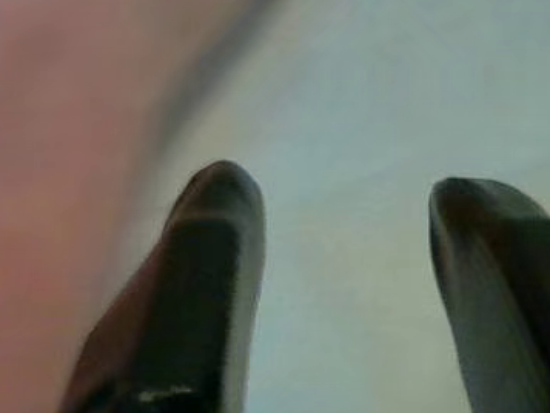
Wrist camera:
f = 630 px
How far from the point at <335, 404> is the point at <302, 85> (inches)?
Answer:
About 6.4 inches
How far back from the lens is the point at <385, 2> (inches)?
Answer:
About 15.0 inches
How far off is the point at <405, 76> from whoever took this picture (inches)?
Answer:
About 13.2 inches
